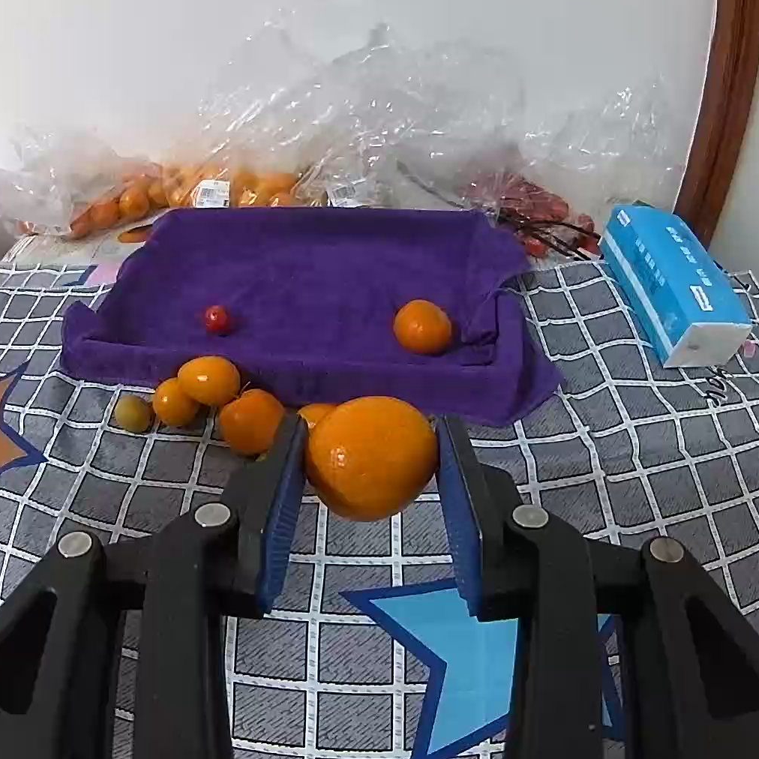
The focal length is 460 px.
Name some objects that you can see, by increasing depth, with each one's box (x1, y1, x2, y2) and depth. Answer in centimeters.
blue tissue pack: [600, 205, 752, 368], 29.1 cm
small red fruit: [204, 304, 232, 335], 35.3 cm
purple towel: [61, 208, 560, 426], 39.1 cm
clear plastic bag: [505, 80, 686, 230], 44.2 cm

